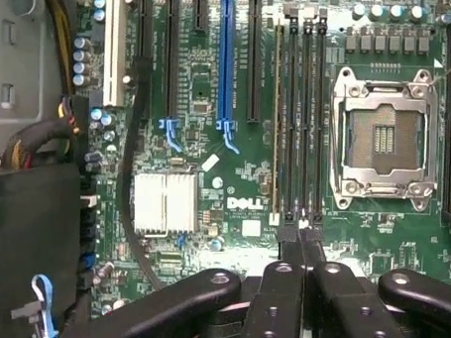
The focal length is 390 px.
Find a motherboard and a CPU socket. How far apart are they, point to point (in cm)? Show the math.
Motherboard: at (310, 104), depth ≈ 28.7 cm
CPU socket: at (383, 147), depth ≈ 28.5 cm
Difference in the image plane ≈ 6.1 cm
Depth difference = 28.7 - 28.5 = 0.2 cm
Total distance = √(difference in the image plane² + depth difference²) = √(6.1² + 0.2²) = 6.1 cm
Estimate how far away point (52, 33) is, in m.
0.28
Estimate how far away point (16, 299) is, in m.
0.21
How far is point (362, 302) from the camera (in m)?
0.09
